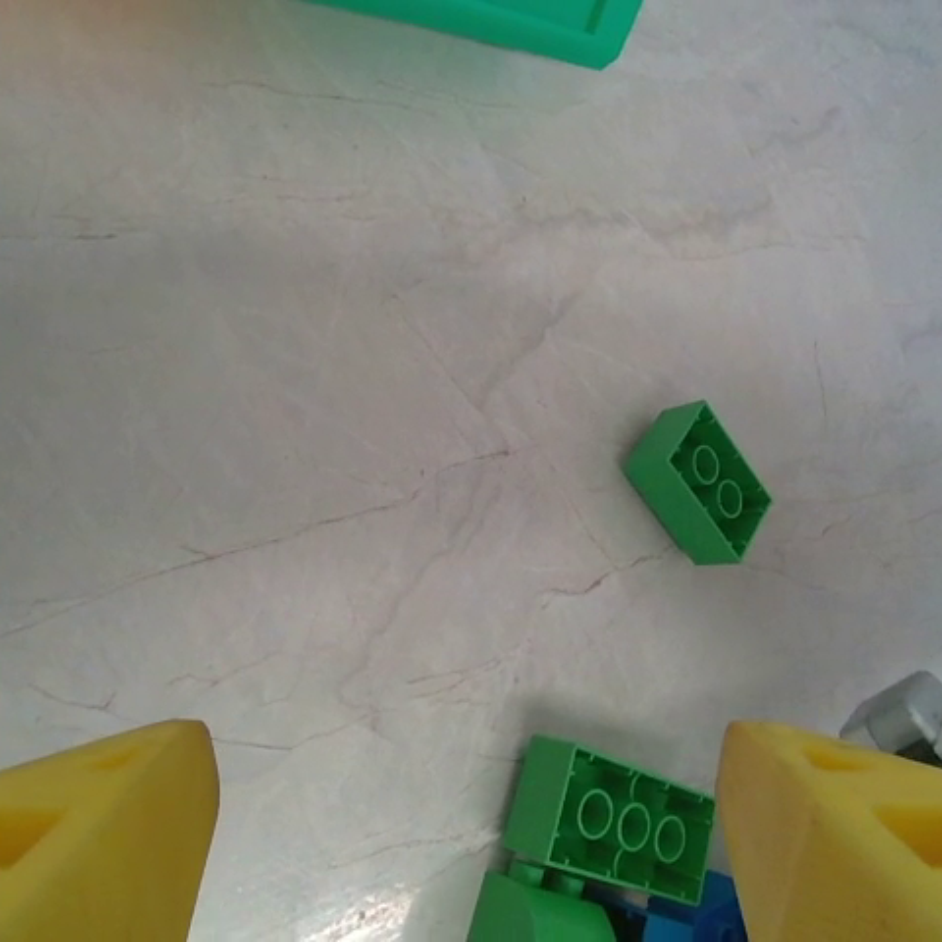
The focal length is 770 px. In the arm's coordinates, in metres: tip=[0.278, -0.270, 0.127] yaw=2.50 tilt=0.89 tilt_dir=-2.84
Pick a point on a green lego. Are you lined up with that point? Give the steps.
Green lego: at (526, 903)
Spot straight below the gripper: (191, 712)
Offset right in the image ≈ 0.083 m
Offset up in the image ≈ -0.051 m
Image right, in the arm's axes = (cos(yaw), sin(yaw)) = (cos(2.50), sin(2.50)) = (-0.801, 0.598)
Image up, in the arm's axes = (-sin(yaw), cos(yaw)) = (-0.598, -0.801)
Move = offset right × image right + offset up × image up = 0.083 × (-0.801, 0.598) + (-0.051) × (-0.598, -0.801) = (-0.036, 0.090) m
New position = tip + move = (0.278, -0.270) + (-0.036, 0.090) = (0.242, -0.180) m
Length of the move = √((-0.036)² + 0.090²) = 0.097 m
Lined up (within 0.02 m)? 0.097 ≥ 0.02, so no
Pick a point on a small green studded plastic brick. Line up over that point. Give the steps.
Small green studded plastic brick: at (689, 471)
Spot straight below the gripper: (191, 712)
Offset right in the image ≈ 0.150 m
Offset up in the image ≈ 0.071 m
Image right, in the arm's axes = (cos(yaw), sin(yaw)) = (cos(2.50), sin(2.50)) = (-0.801, 0.598)
Image up, in the arm's axes = (-sin(yaw), cos(yaw)) = (-0.598, -0.801)
Move = offset right × image right + offset up × image up = 0.150 × (-0.801, 0.598) + 0.071 × (-0.598, -0.801) = (-0.163, 0.033) m
New position = tip + move = (0.278, -0.270) + (-0.163, 0.033) = (0.115, -0.237) m
Length of the move = √((-0.163)² + 0.033²) = 0.166 m
Already lined up (within 0.02 m)? 0.166 ≥ 0.02, so no
